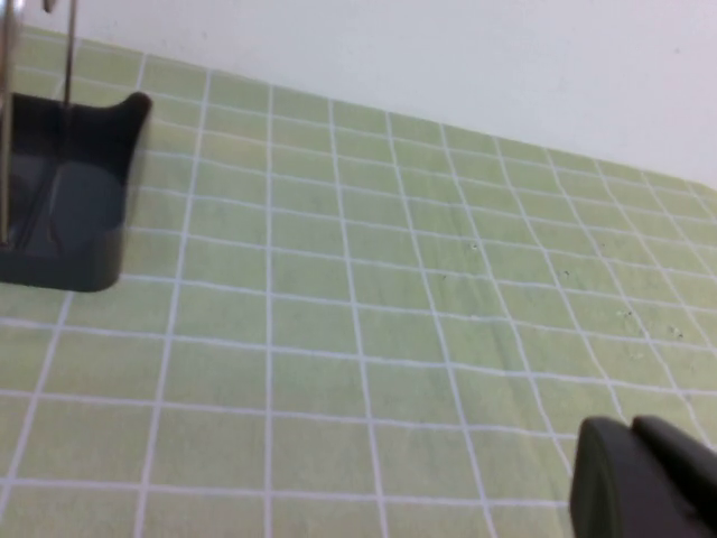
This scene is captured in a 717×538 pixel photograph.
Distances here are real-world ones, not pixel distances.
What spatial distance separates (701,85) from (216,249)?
45.2cm

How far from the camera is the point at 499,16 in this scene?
21.11 inches

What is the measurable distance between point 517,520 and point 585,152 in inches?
16.14

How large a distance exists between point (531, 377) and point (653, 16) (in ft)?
1.106

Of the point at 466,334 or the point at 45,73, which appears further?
the point at 45,73

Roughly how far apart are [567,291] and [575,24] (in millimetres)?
229

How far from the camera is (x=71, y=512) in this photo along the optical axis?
0.258m

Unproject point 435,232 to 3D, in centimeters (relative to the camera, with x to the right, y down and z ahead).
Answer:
(5.5, -3.6, 47.1)

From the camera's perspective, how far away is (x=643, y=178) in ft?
2.071

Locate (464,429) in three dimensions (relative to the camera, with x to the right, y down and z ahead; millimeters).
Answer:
(55, 74, 346)

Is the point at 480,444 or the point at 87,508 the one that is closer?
the point at 87,508

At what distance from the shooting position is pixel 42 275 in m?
0.329

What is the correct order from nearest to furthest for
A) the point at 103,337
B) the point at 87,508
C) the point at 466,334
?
the point at 87,508, the point at 103,337, the point at 466,334

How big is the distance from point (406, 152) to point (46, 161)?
0.263 metres

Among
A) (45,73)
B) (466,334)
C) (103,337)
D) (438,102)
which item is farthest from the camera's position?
(438,102)

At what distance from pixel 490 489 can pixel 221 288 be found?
0.173 metres

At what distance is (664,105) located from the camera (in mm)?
600

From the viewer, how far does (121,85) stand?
492mm

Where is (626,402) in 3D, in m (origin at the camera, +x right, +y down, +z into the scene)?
(0.157, 0.069, 0.397)

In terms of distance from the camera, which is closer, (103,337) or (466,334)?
(103,337)

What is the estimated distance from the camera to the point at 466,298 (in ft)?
1.397

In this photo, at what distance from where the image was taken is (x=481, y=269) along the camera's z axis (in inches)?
17.87

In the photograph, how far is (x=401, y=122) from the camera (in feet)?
1.894
